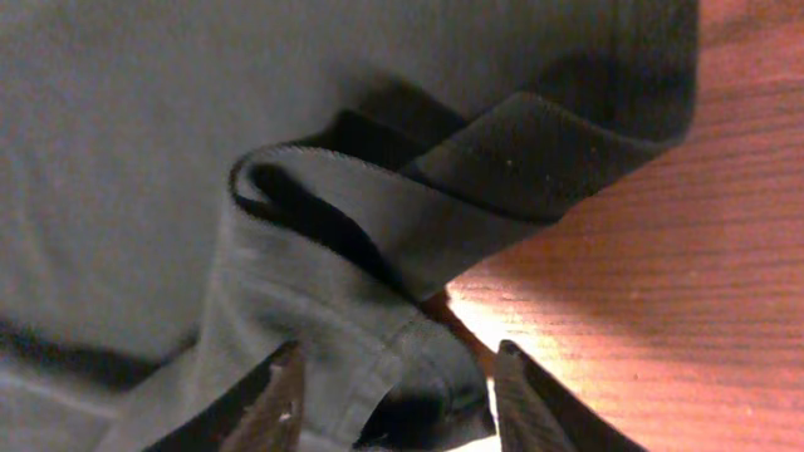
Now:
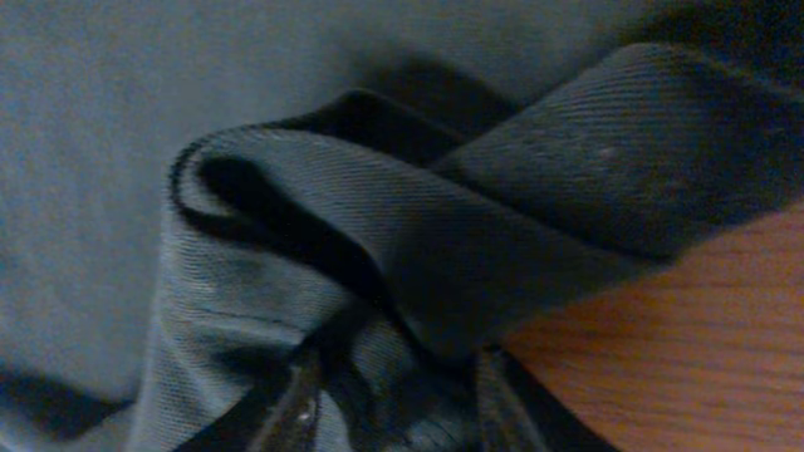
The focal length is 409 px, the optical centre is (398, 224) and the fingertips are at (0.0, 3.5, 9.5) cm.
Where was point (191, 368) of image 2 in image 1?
[237, 321]
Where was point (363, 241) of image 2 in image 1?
[358, 221]
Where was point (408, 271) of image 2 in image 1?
[389, 240]
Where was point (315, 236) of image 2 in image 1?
[326, 218]
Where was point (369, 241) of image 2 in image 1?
[362, 221]
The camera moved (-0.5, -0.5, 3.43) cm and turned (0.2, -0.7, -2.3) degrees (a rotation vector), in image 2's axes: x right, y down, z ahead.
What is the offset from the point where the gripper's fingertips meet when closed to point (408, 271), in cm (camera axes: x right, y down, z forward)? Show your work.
In image 1: (389, 240)
Lens distortion: small
Corrected for the turn = (389, 240) rotated by (-0.2, 0.7, 2.3) degrees = (393, 241)
Disparity in y = 241 - 271 = -30 px
Pixels from centre = 241 - 224 = 17 px
Depth = (focal length × move down - pixels from centre × move ahead) / disparity = (409 × (-0.5) - 17 × 3.43) / (-30) = (-204.5 - 58.31) / (-30) = -262.81 / (-30) = 8.8 cm
Right of the camera = (x - centre x) × depth / focal length = (408 - 398) × 8.8 / 409 = 0.2 cm
Down from the camera = (y - centre y) × depth / focal length = (271 - 224) × 8.8 / 409 = 1.0 cm
From the fingertips = (right, down, depth) - fingertips = (0.2, 1.0, 8.8) - (0.0, 3.5, 9.5) = (0.2, -2.5, -0.7) cm
If I closed now, would that point be between the fingertips? no
